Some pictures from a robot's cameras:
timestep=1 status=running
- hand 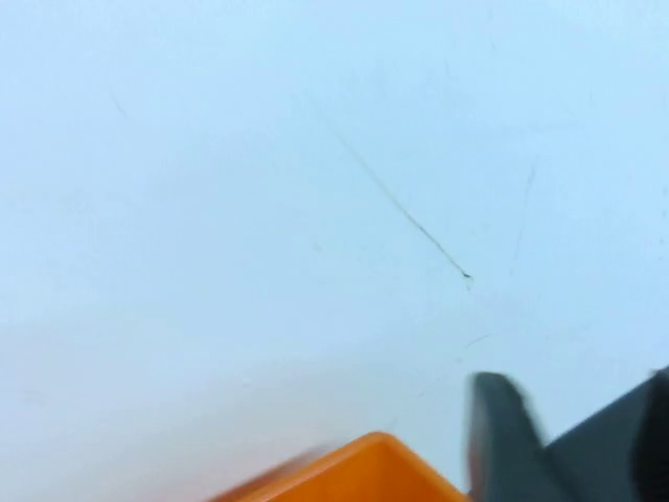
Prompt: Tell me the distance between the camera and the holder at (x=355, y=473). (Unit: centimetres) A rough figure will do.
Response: The camera is 30 centimeters from the holder at (x=355, y=473).

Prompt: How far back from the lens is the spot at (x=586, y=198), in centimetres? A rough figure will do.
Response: Around 36 centimeters.

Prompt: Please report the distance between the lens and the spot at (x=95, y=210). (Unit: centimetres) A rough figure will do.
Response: About 22 centimeters from the camera.

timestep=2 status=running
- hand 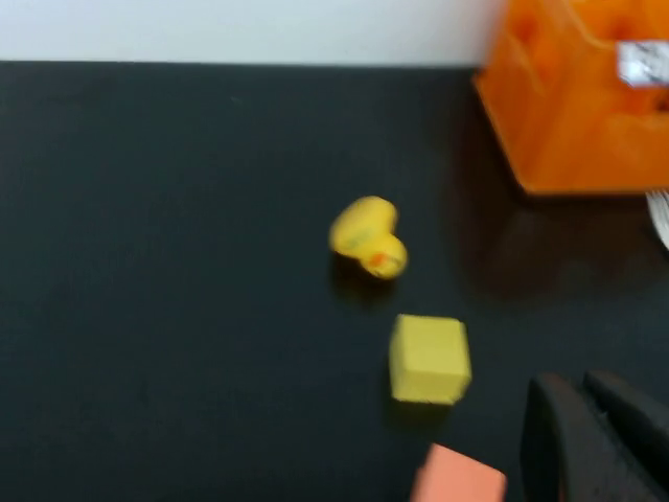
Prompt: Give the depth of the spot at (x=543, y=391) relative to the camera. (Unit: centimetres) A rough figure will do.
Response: The camera is 10 centimeters from the spot at (x=543, y=391).

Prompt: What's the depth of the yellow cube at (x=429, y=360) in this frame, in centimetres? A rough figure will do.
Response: I'd say 36 centimeters.

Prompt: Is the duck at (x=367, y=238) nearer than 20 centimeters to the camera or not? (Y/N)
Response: N

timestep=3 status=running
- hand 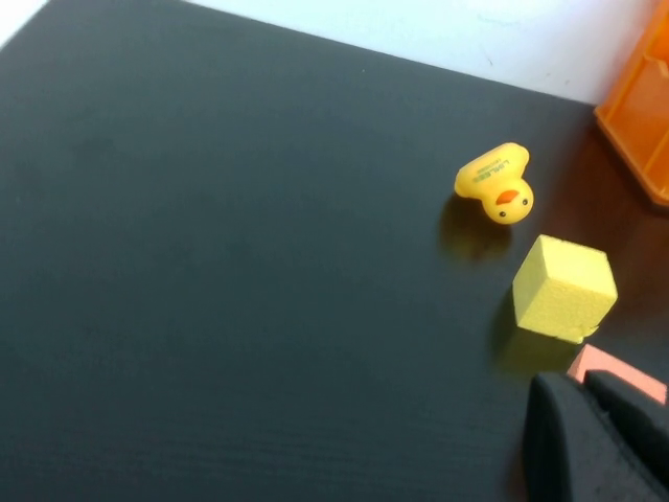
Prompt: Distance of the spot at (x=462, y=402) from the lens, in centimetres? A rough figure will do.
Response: Somewhere near 29 centimeters.

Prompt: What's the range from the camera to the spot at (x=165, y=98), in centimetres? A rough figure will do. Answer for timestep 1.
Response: It's roughly 22 centimeters from the lens.

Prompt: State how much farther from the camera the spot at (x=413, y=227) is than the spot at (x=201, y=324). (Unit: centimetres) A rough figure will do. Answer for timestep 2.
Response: Roughly 7 centimeters.

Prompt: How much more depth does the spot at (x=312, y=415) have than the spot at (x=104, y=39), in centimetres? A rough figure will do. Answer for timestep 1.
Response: Around 11 centimeters, I think.

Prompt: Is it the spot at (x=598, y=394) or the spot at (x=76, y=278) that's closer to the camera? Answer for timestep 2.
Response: Pretty sure it's the spot at (x=598, y=394).

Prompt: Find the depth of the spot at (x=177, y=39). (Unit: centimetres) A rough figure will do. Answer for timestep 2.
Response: Its depth is about 55 centimeters.

